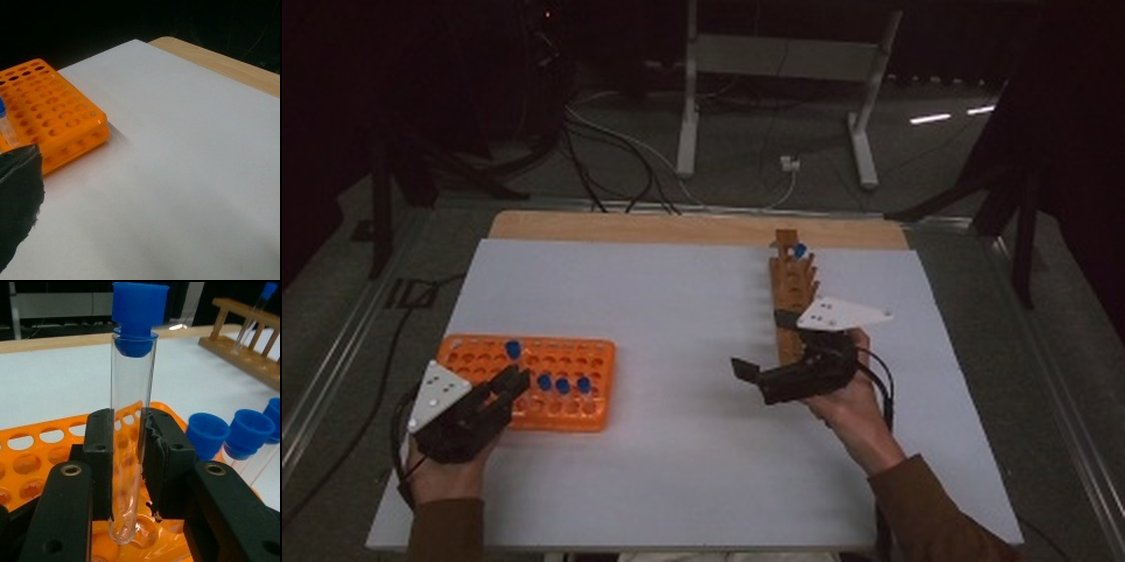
Query: Find the depth of the spot at (228,309). Give it in inches. Round it.
Result: 18 inches
Query: Tell me the distance from the camera to the spot at (68,469). Give it in inches. Round it.
Result: 3 inches
Query: Distance between the spot at (228,309) and the spot at (41,358) please
Give it in inches. Round it.
Result: 13 inches
